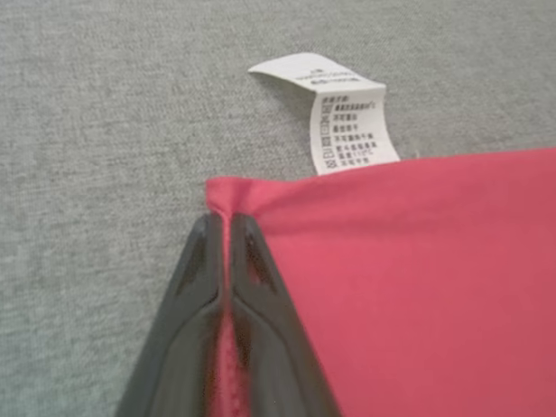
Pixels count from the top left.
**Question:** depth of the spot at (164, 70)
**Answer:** 136 mm from the camera.

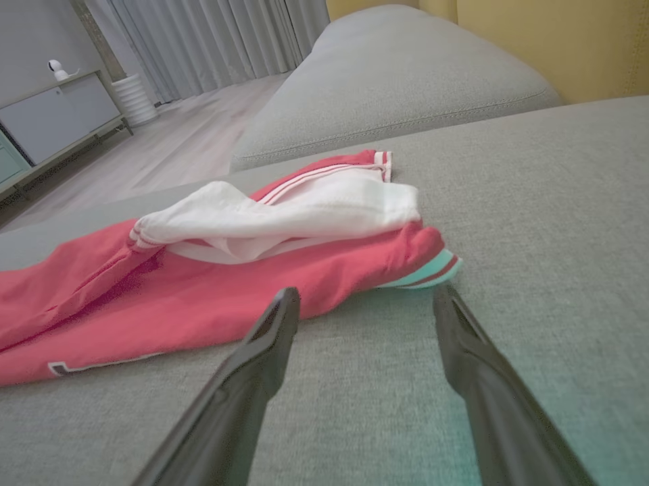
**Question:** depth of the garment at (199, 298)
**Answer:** 190 mm from the camera.

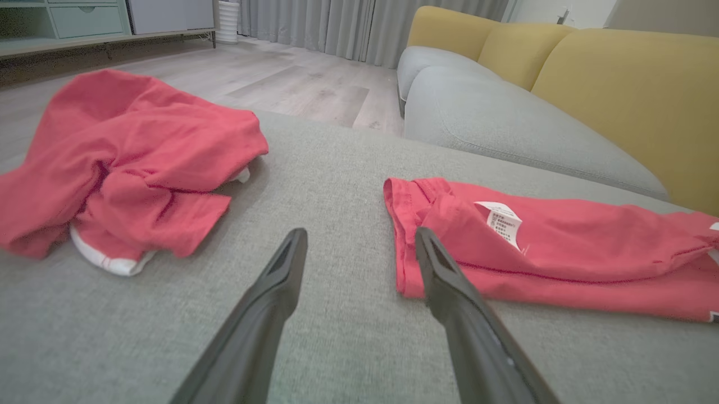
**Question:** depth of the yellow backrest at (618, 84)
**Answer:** 874 mm from the camera.

